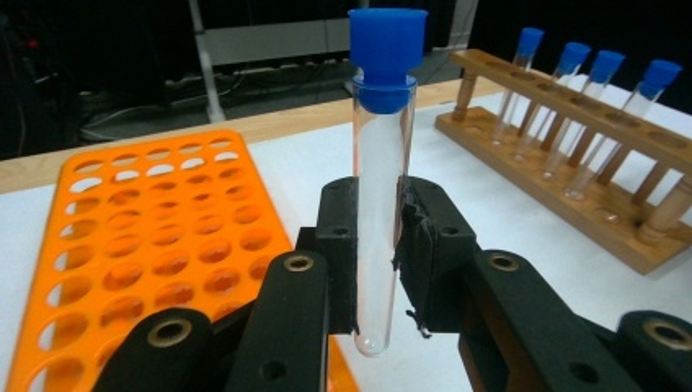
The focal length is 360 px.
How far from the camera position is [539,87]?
0.30 metres

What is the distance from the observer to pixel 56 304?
0.17 m

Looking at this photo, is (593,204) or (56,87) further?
(56,87)

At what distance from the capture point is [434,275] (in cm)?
7.7

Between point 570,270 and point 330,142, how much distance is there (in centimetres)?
24.2

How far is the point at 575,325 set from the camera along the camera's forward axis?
2.15 inches

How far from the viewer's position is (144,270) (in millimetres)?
180

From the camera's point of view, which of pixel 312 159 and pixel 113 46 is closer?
pixel 312 159

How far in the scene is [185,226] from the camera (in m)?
0.21

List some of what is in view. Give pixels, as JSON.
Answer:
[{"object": "clear test tube", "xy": [381, 196]}]

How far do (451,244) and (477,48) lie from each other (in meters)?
1.59

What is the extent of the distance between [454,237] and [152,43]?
1.60 metres

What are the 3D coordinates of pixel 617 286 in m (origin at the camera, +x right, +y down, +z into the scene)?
(0.190, 0.063, 0.246)

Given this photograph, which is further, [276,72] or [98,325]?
[276,72]

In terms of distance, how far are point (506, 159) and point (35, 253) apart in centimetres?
39.0

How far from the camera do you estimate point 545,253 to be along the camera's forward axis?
0.27 metres

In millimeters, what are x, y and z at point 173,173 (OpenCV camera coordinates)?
(-119, -16, 244)

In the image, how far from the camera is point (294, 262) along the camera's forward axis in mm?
73
